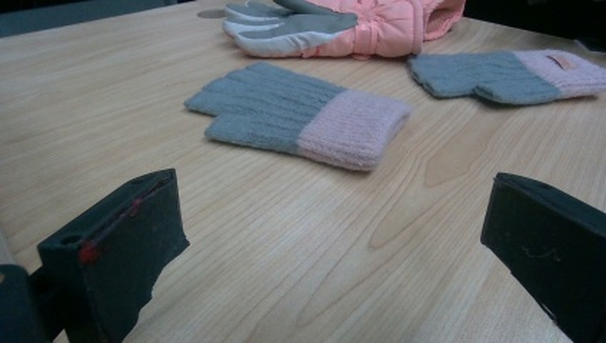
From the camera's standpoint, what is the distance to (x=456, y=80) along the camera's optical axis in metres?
0.271

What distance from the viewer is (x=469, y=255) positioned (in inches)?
5.76

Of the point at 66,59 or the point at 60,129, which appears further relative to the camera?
the point at 66,59

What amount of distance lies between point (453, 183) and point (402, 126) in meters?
0.062

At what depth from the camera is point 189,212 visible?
0.535 ft

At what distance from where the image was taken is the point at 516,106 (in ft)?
0.834

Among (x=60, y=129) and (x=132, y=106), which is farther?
(x=132, y=106)

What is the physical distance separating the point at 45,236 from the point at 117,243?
0.123 metres

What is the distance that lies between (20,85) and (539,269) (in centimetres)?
37.5

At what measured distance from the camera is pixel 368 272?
0.139 m

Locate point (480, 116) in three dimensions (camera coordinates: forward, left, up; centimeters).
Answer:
(24.2, -13.9, 4.3)

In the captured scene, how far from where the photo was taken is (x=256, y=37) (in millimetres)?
306

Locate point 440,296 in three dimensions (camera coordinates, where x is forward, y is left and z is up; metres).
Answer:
(0.130, -0.058, -0.053)

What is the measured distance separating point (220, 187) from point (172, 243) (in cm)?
9.3

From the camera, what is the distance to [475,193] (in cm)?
17.7

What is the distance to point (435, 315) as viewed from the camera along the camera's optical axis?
124mm

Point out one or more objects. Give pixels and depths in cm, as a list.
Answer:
- grey mitten (300, 116): 21.7 cm

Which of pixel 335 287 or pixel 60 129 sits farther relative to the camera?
pixel 60 129
